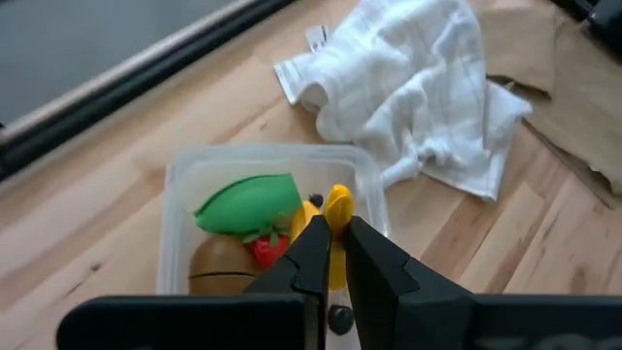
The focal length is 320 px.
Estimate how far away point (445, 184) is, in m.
0.362
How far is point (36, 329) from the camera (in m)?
0.253
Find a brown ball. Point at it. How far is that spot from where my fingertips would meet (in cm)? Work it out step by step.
Where the fingertips would meet: at (342, 232), depth ~ 11.0 cm
Brown ball: at (224, 265), depth ~ 24.1 cm
Ahead = object depth - fingertip depth = 24.1 - 11.0 = 13.1 cm
Right of the fingertips ~ -7.9 cm
Down from the fingertips ~ 4.9 cm
Distance = sqrt(ahead**2 + right**2 + down**2) = sqrt(13.1**2 + (-7.9)**2 + 4.9**2) = 16.1 cm
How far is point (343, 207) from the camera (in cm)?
10.1
